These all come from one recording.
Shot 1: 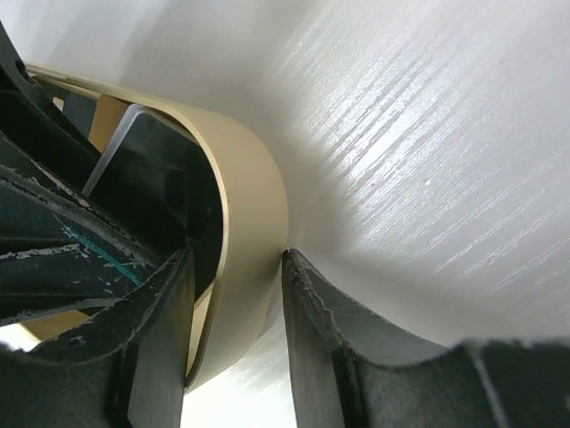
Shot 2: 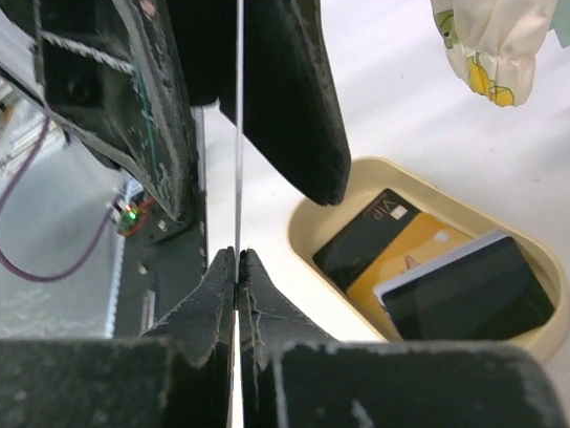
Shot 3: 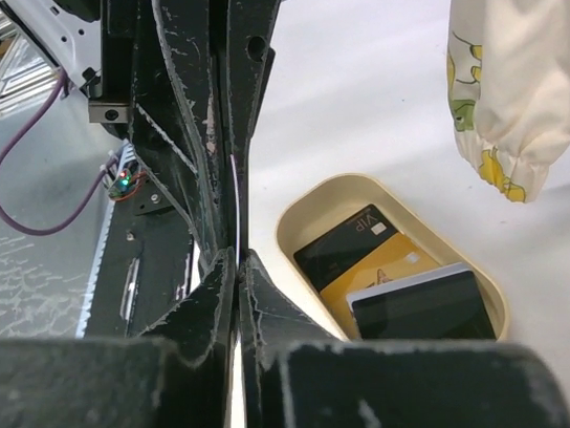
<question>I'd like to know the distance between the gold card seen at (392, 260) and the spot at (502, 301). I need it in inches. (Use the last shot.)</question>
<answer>3.8 inches.</answer>
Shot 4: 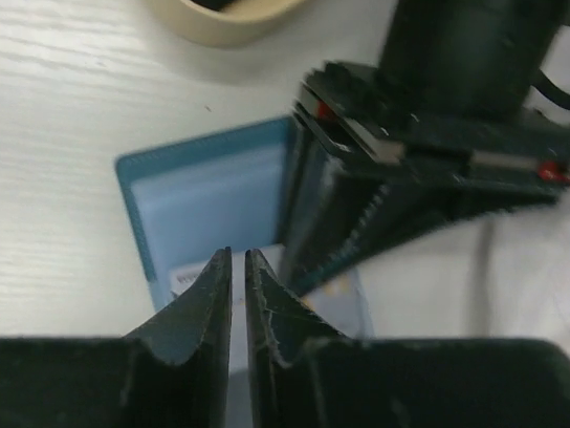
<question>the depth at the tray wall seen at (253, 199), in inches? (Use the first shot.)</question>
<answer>5.2 inches.</answer>
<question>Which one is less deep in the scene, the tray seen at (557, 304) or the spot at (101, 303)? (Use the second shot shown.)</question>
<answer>The tray seen at (557, 304).</answer>
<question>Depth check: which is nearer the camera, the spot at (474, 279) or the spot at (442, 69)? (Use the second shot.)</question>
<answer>The spot at (474, 279).</answer>
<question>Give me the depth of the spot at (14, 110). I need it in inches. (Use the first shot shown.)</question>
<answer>5.2 inches.</answer>
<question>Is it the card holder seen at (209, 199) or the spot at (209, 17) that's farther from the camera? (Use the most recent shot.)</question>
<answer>The card holder seen at (209, 199).</answer>
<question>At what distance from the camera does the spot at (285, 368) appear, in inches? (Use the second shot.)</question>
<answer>1.3 inches.</answer>
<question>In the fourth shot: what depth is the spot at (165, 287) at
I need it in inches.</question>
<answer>7.8 inches.</answer>
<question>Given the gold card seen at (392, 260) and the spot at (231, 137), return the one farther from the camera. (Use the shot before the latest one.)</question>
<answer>The gold card seen at (392, 260).</answer>
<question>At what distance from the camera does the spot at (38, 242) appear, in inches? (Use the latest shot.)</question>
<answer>7.4 inches.</answer>
